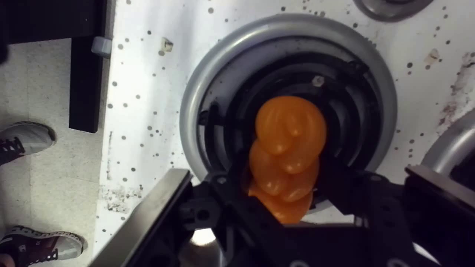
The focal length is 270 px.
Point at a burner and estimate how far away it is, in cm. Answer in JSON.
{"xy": [292, 55], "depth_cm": 15.3}
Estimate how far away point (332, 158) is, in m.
0.150
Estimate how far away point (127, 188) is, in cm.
19.5
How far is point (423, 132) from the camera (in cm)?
18.5
